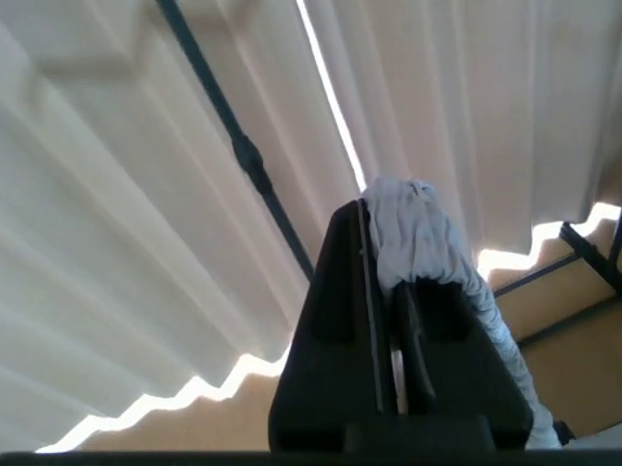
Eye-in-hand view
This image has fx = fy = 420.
Question: Point 165,317: how much farther than point 559,104?
[A] 7.5 cm
[B] 15.5 cm
Answer: [B]

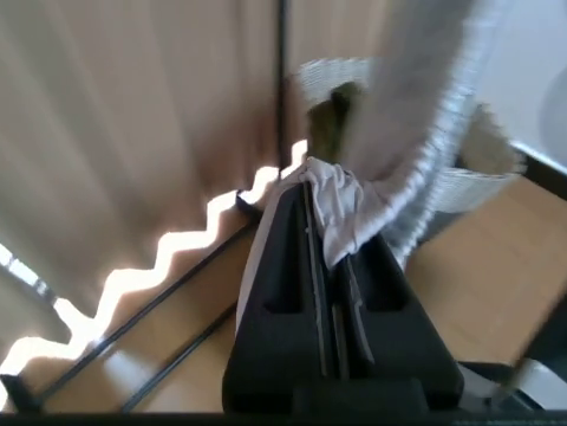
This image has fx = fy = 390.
Question: Point 516,221: how much farther than point 455,321?
[A] 42.1 cm
[B] 21.6 cm
Answer: [B]

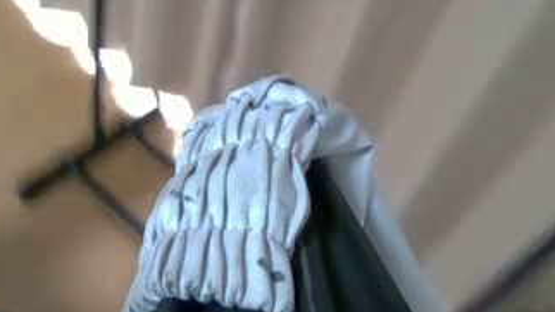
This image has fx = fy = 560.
Question: Point 16,207: how much farther than point 364,11?
[A] 19.8 cm
[B] 11.7 cm
Answer: [A]

